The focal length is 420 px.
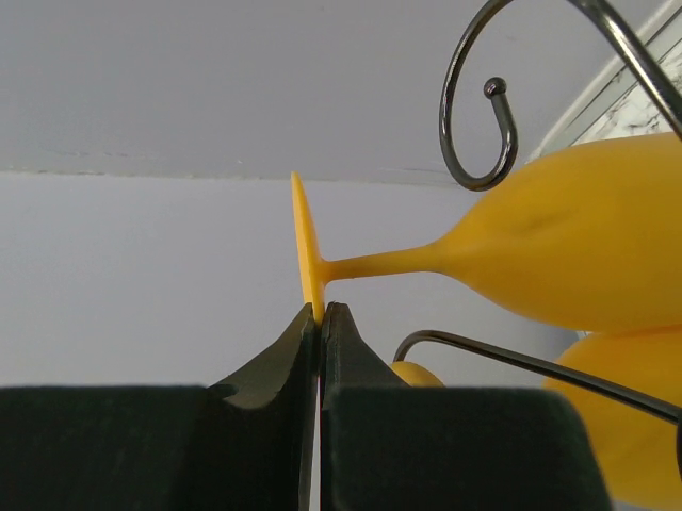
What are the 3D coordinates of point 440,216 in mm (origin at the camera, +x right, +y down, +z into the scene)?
(127, -59, 555)

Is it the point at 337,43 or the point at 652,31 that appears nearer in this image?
the point at 337,43

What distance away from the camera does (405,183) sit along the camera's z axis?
0.566 m

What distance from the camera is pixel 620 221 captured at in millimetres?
133

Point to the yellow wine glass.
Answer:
(554, 257)

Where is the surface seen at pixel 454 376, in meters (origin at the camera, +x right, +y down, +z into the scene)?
(0.116, 0.122, 0.443)

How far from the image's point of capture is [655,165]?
136mm

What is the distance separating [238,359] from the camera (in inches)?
15.35

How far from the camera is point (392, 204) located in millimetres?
543

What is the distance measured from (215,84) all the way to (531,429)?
417mm

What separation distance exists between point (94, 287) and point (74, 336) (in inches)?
1.89

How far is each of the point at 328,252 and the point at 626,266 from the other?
361 mm

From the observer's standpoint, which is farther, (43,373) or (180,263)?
(180,263)

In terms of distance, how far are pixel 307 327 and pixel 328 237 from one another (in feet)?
1.231

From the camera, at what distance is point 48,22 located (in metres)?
0.312

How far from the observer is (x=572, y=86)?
1.520 ft

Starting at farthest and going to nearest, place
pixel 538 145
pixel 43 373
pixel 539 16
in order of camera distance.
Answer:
1. pixel 538 145
2. pixel 539 16
3. pixel 43 373

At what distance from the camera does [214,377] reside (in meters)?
0.376
